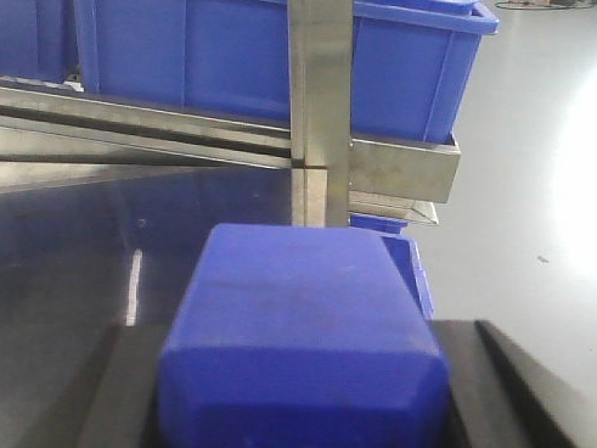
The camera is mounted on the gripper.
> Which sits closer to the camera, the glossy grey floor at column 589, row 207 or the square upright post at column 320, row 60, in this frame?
The square upright post.
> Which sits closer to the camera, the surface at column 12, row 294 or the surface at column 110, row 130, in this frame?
The surface at column 12, row 294.
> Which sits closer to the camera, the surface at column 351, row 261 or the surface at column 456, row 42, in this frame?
The surface at column 351, row 261.
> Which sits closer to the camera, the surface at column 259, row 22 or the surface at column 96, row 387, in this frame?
The surface at column 96, row 387.
